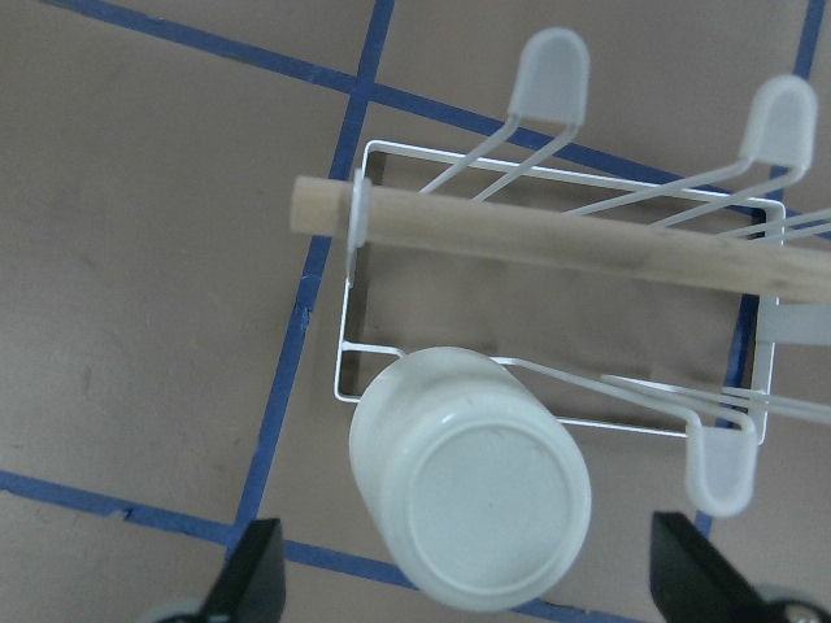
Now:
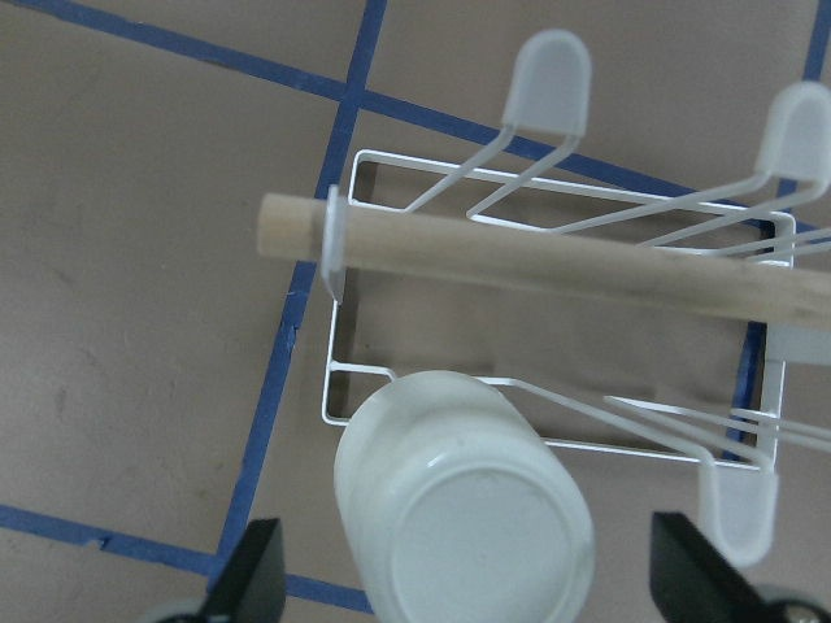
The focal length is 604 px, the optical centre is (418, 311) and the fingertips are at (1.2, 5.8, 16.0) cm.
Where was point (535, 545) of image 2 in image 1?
[537, 495]
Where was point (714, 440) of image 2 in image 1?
[704, 407]
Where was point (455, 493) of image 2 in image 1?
[465, 447]
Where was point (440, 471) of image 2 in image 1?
[453, 427]
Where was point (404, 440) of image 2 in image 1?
[417, 403]
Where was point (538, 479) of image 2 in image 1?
[540, 435]
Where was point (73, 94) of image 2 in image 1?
[96, 87]
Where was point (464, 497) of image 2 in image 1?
[473, 451]
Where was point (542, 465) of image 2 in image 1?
[543, 423]
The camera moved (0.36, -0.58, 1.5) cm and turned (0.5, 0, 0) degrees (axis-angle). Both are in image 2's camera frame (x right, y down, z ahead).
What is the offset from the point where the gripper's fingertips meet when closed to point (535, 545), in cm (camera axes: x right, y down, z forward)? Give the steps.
Same point in image 1: (537, 495)
Lens distortion: small
Corrected for the turn = (537, 495) rotated by (-0.5, 0, 0) degrees = (537, 501)
Shift in y = 501 - 545 = -44 px
Pixels from centre = 501 - 311 = 190 px
Depth = (focal length * move down - pixels from centre * move ahead) / shift = (604 * (-0.58) - 190 * 1.5) / (-44) = (-350.32 - 285) / (-44) = -635.32 / (-44) = 14.4 cm
Right of the camera = (x - centre x) * depth / focal length = (535 - 418) * 14.4 / 604 = 2.8 cm
Down from the camera = (y - centre y) * depth / focal length = (545 - 311) * 14.4 / 604 = 5.6 cm
Offset = (right, down, depth) - fingertips = (2.8, 5.6, 14.4) - (1.2, 5.8, 16.0) = (1.6, -0.2, -1.6) cm
Is that point where the fingertips would close? yes
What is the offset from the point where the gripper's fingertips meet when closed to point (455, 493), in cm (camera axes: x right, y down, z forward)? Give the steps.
Same point in image 1: (465, 447)
Lens distortion: small
Corrected for the turn = (465, 447) rotated by (-0.5, 0, 0) degrees = (465, 453)
Shift in y = 453 - 493 = -40 px
Pixels from centre = 453 - 311 = 142 px
Depth = (focal length * move down - pixels from centre * move ahead) / shift = (604 * (-0.58) - 142 * 1.5) / (-40) = (-350.32 - 213) / (-40) = -563.32 / (-40) = 14.1 cm
Right of the camera = (x - centre x) * depth / focal length = (455 - 418) * 14.1 / 604 = 0.9 cm
Down from the camera = (y - centre y) * depth / focal length = (493 - 311) * 14.1 / 604 = 4.2 cm
Offset = (right, down, depth) - fingertips = (0.9, 4.2, 14.1) - (1.2, 5.8, 16.0) = (-0.3, -1.6, -1.9) cm
Is that point where the fingertips would close? maybe
